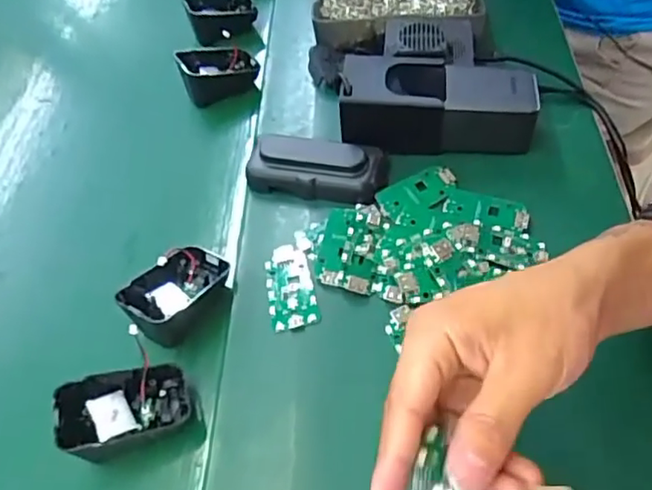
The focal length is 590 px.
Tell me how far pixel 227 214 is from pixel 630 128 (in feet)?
1.91

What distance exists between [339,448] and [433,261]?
13.5cm

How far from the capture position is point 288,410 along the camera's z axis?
1.196 feet

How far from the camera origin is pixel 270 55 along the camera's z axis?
58.9cm

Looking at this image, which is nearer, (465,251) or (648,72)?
(465,251)

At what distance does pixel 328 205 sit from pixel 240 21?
0.27m

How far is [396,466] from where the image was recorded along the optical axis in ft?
0.76

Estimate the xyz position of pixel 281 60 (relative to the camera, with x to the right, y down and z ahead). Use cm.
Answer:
(-3.9, -17.8, 57.9)

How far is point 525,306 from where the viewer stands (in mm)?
251

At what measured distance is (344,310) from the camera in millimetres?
404

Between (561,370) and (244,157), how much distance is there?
34.7 cm

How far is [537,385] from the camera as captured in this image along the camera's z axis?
235 millimetres

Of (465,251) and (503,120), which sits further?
(503,120)

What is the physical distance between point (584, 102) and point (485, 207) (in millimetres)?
164

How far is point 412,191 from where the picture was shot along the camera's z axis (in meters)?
0.45

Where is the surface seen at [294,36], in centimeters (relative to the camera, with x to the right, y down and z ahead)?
(-2.9, -21.1, 60.4)

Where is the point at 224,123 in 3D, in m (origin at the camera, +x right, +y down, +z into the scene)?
(-0.092, -0.115, 0.575)

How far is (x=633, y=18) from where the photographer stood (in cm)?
65.0

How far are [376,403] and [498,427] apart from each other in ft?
0.45

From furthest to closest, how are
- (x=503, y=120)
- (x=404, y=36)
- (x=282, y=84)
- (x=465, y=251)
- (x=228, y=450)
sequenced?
(x=282, y=84), (x=404, y=36), (x=503, y=120), (x=465, y=251), (x=228, y=450)

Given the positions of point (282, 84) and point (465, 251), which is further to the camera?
point (282, 84)

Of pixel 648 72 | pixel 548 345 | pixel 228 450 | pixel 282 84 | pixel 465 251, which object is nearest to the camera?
pixel 548 345

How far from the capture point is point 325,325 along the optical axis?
1.311ft
